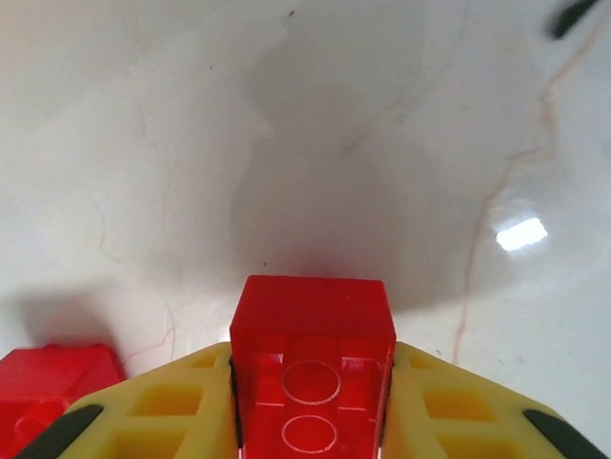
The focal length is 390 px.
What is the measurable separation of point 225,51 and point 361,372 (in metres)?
0.07

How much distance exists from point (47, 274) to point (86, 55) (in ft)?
0.21

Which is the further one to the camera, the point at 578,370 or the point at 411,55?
the point at 578,370

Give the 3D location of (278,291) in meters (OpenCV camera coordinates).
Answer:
(-0.006, 0.014, 0.089)

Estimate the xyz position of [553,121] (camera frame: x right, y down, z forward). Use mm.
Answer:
(52, -23, 81)

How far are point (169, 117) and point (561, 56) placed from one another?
8.3 cm

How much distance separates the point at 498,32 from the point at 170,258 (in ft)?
0.30

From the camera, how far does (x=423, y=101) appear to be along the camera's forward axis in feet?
0.27

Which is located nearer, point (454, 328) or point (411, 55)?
point (411, 55)

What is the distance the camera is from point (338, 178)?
0.09 m

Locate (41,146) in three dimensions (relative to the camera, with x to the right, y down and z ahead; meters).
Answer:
(-0.066, -0.020, 0.095)

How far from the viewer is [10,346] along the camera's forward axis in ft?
0.41

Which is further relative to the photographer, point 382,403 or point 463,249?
point 463,249

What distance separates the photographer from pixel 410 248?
0.315 ft

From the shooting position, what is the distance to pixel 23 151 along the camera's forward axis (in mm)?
96

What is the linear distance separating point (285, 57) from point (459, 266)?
0.06m

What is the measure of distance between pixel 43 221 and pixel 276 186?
0.07 metres

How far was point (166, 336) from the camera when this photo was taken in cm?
11.6

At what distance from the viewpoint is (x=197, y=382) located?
0.07 metres

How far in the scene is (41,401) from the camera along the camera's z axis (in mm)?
98

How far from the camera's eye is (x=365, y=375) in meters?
0.08
